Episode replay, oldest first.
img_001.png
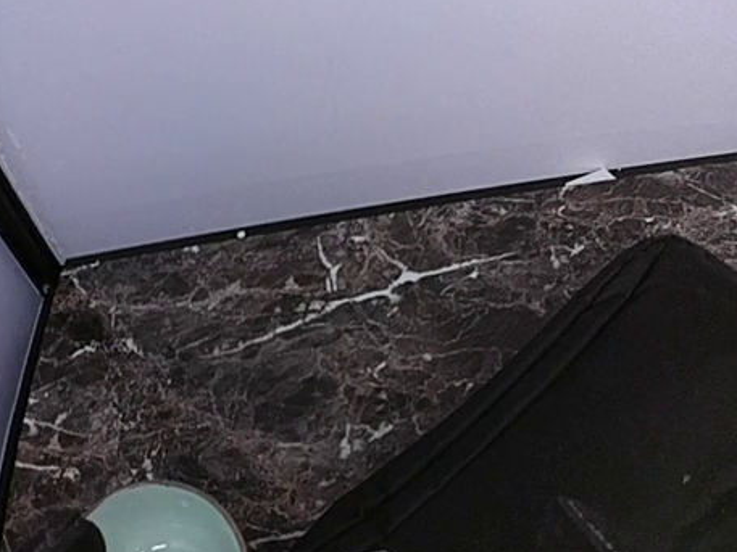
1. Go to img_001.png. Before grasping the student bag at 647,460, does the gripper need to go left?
Nope.
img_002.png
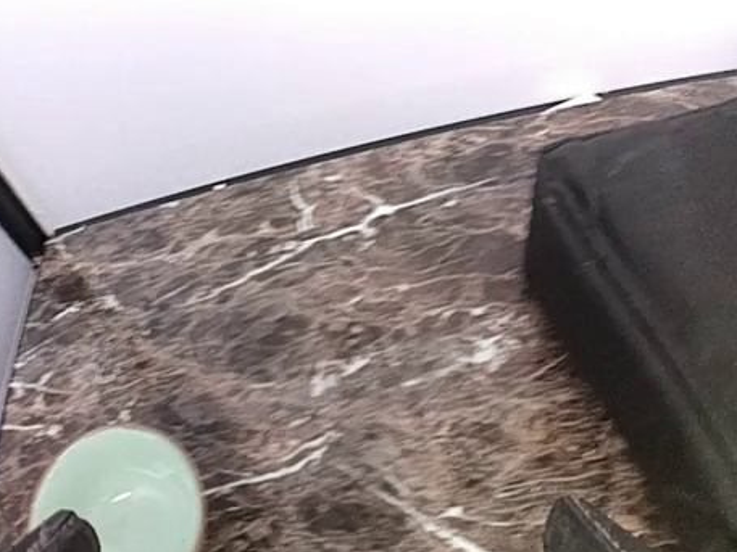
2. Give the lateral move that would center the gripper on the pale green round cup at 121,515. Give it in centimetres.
Left by 11.9cm.
